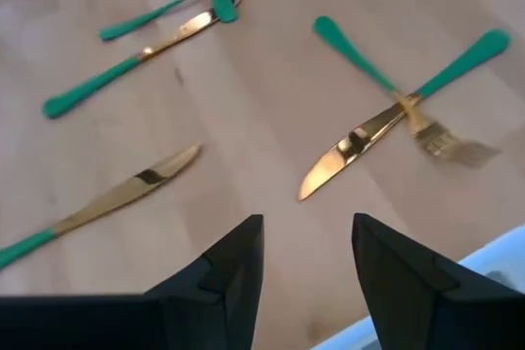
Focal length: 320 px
If the image were rotated a full 360 degrees, which side would the green handle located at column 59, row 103 be on, right or left?
Left.

Sliding the green handle straight sideways out of the frame, which way is the longer trip, left or right?
Right.

